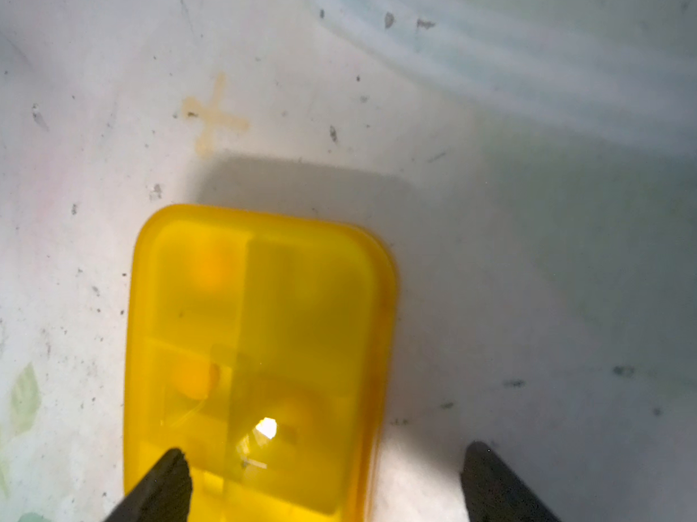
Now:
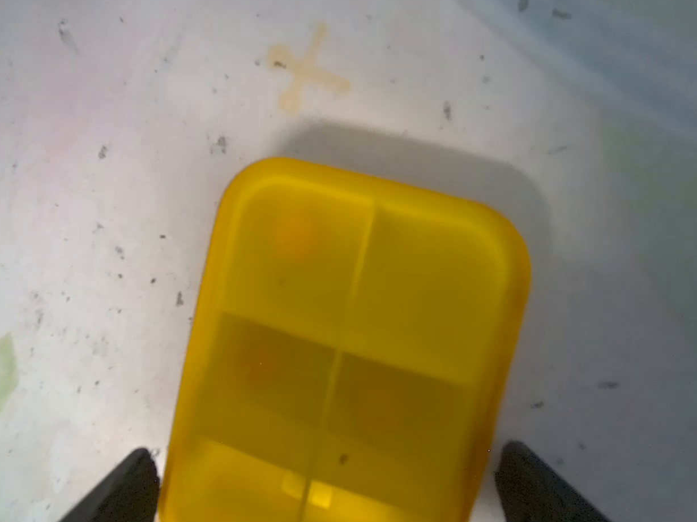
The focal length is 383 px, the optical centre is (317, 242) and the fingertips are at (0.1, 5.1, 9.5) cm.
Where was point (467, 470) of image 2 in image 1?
[360, 469]
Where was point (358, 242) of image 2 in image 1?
[244, 273]
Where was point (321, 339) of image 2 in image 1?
[224, 359]
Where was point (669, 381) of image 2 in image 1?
[575, 377]
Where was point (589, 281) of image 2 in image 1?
[481, 282]
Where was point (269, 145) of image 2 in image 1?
[192, 186]
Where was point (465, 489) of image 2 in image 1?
[358, 487]
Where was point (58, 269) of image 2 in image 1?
[56, 308]
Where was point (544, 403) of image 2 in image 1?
[454, 403]
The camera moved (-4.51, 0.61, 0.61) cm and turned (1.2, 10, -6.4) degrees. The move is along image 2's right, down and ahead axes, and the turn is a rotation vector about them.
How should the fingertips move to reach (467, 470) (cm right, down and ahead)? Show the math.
Match in image 1: (360, 469)
Lens distortion: small
With the camera's turn undone = (360, 469) rotated by (-1.2, -10, 6.4) degrees = (267, 480)
Shift in x = 267 − 467 = -200 px
Pixels from centre = 267 − 317 = -50 px
Depth = (focal length × move right − pixels from centre × move ahead) ÷ shift = (383 × (-4.51) − (-50) × 0.61) ÷ (-200) = (-1727.33 − (-30.5)) ÷ (-200) = -1696.83 ÷ (-200) = 8.5 cm
Right of the camera ≈ 3.3 cm
Down from the camera ≈ 4.7 cm
From the fingertips = (right, down, depth) − fingertips = (3.3, 4.7, 8.5) − (0.1, 5.1, 9.5) = (3.2, -0.4, -1.0) cm
Is that point where the fingertips would close? maybe
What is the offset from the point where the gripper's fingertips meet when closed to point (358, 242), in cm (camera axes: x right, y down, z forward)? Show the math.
Match in image 1: (244, 273)
Lens distortion: small
With the camera's turn undone = (244, 273) rotated by (-1.2, -10, 6.4) degrees = (168, 270)
Shift in x = 168 − 358 = -190 px
Pixels from centre = 168 − 317 = -149 px
Depth = (focal length × move right − pixels from centre × move ahead) ÷ shift = (383 × (-4.51) − (-149) × 0.61) ÷ (-190) = (-1727.33 − (-90.89)) ÷ (-190) = -1636.44 ÷ (-190) = 8.6 cm
Right of the camera = (x − centre x) × depth ÷ focal length = (358 − 317) × 8.6 ÷ 383 = 0.9 cm
Down from the camera = (y − centre y) × depth ÷ focal length = (242 − 242) × 8.6 ÷ 383 = 0.0 cm
From the fingertips = (right, down, depth) − fingertips = (0.9, 0.0, 8.6) − (0.1, 5.1, 9.5) = (0.8, -5.1, -0.9) cm
Is that point where the fingertips would close? no
